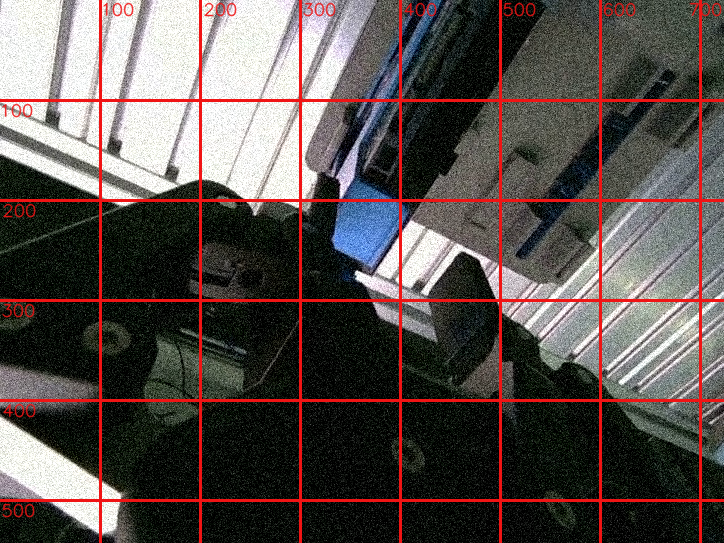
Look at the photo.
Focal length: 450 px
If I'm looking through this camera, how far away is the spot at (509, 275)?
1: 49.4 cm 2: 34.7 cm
2: 34.7 cm
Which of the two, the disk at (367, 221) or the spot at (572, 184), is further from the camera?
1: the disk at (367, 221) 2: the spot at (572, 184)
2: the spot at (572, 184)
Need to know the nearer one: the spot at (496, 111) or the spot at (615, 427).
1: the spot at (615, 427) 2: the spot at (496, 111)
1: the spot at (615, 427)
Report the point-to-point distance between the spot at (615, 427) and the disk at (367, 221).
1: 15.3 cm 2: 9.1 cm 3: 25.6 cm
2: 9.1 cm
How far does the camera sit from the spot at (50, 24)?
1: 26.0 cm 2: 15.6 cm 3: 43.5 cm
1: 26.0 cm
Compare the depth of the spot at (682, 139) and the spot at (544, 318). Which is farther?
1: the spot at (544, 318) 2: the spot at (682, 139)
1: the spot at (544, 318)
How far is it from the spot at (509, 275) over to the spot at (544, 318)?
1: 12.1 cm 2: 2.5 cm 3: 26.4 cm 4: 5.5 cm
4: 5.5 cm
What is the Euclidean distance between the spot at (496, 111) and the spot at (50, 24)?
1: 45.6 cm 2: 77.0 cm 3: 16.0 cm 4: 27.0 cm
4: 27.0 cm
